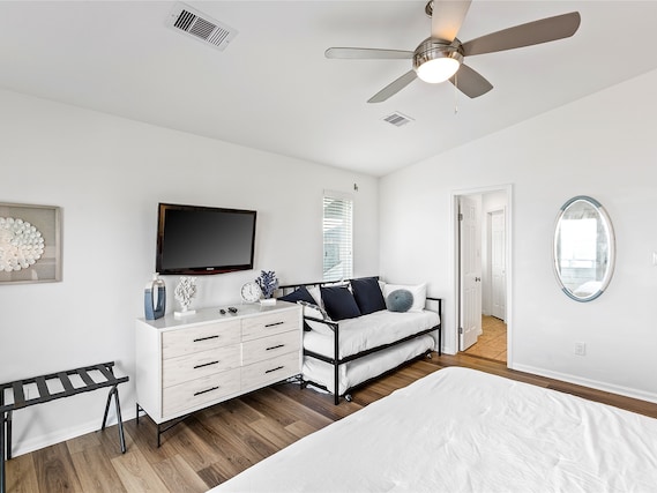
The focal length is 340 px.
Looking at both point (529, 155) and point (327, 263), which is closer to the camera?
point (529, 155)

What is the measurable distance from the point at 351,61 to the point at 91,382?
2.86 m

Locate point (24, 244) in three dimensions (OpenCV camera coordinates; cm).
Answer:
(-207, -2, 238)

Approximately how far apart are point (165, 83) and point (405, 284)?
375 cm

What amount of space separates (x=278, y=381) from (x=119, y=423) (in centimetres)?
131

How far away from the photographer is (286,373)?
328 centimetres

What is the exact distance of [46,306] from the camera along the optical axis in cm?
248

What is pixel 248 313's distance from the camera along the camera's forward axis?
302 cm

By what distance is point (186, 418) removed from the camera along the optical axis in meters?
2.85

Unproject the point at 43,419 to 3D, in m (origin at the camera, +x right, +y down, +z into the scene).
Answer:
(-2.03, 1.23, 2.48)

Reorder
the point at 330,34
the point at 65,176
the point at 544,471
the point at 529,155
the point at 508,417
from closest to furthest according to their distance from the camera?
the point at 544,471, the point at 508,417, the point at 330,34, the point at 65,176, the point at 529,155

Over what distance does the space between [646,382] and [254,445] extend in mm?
3562

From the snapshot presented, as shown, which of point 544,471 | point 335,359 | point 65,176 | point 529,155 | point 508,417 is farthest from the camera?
point 529,155

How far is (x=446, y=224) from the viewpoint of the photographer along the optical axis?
450 cm

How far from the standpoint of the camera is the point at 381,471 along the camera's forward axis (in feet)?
3.86

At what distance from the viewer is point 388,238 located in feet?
17.1

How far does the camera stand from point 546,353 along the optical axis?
3.73 m

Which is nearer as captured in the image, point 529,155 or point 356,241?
point 529,155

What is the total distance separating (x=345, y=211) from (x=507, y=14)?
9.71ft

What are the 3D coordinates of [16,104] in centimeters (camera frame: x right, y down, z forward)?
(-212, -97, 237)

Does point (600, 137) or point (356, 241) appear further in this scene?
point (356, 241)

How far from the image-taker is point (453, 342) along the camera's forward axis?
4.48m

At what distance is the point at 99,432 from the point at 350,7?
343 cm
